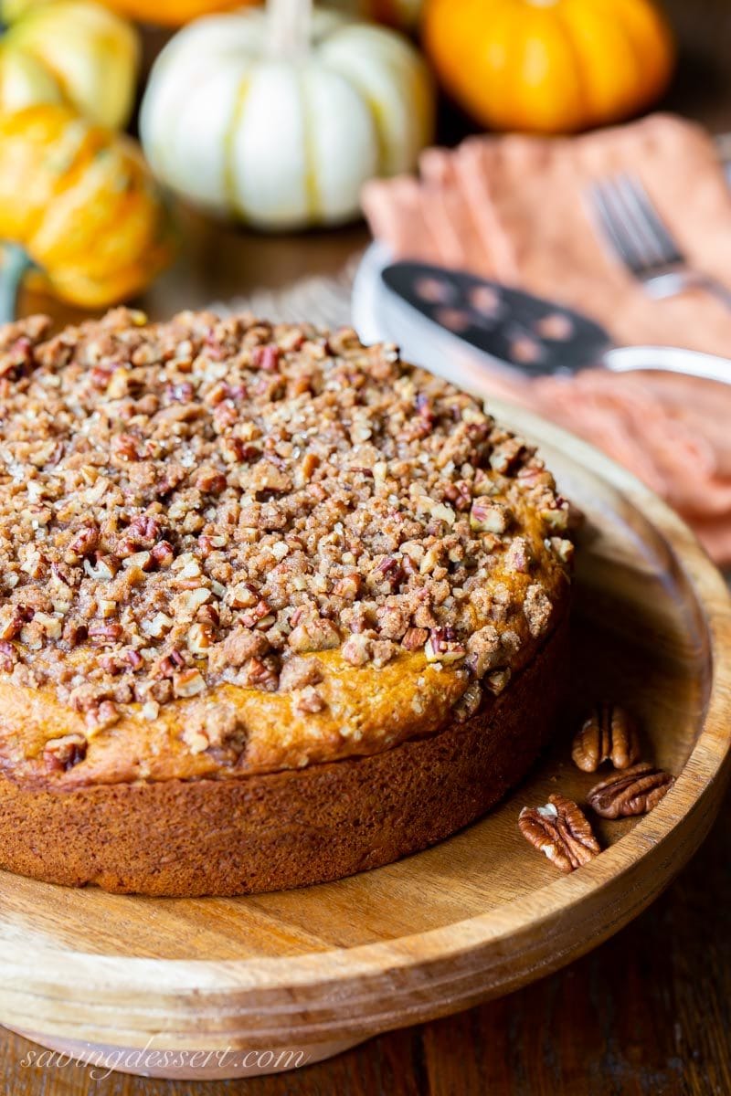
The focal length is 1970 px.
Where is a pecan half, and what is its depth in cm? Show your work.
Location: (630, 791)
Edges: (589, 806), (674, 777)
Size in the image = √((674 - 589)² + (806 - 777)²) = 90 px
True size ≈ 2.6 cm
Depth = focal length × true size / size in the image = 1970 × 2.6 / 90 = 56.9 cm
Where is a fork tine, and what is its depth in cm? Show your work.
Location: (615, 226)
Edges: (595, 183), (637, 273)
Size in the image = √((637 - 595)² + (273 - 183)²) = 99 px
True size ≈ 4.2 cm
Depth = focal length × true size / size in the image = 1970 × 4.2 / 99 = 83.6 cm
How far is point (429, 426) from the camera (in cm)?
60.0
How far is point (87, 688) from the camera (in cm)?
53.6
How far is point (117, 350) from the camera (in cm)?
61.5
